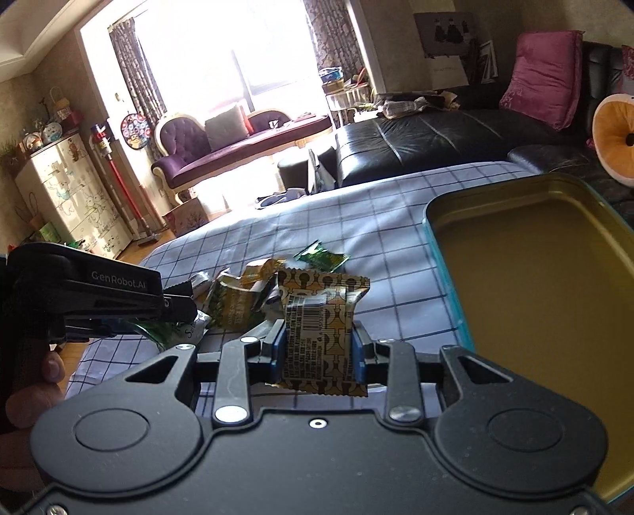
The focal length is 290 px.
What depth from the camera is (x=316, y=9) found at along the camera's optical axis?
5.999ft

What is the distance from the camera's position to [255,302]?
258mm

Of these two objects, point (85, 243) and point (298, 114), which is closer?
point (85, 243)

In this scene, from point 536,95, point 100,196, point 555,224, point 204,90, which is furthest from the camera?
point 204,90

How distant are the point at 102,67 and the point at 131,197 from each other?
1297mm

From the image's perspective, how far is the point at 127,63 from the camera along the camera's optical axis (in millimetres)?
1933

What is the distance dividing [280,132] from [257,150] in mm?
239

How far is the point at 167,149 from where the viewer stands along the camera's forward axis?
243.4cm

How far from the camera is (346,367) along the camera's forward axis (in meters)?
0.118

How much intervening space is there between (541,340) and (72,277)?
274 mm

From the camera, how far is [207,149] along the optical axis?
2.565m

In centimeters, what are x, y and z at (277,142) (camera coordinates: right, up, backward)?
(-34.9, 91.1, -226.6)

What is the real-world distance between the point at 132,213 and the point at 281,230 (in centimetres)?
257.6

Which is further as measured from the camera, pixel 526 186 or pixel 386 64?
pixel 386 64

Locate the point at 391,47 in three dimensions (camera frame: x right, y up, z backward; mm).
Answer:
(478, 1389, -1583)

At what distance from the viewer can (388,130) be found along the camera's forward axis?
1.504 metres

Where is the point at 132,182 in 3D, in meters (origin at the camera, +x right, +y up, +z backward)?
(-1.640, 0.636, -2.154)

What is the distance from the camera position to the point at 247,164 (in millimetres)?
2350

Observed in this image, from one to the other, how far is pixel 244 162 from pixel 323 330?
7.991 ft

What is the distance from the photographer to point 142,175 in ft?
7.337

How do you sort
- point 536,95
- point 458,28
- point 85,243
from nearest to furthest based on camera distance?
point 536,95 → point 458,28 → point 85,243

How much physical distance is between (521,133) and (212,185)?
2.637m

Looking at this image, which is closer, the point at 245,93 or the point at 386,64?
the point at 386,64
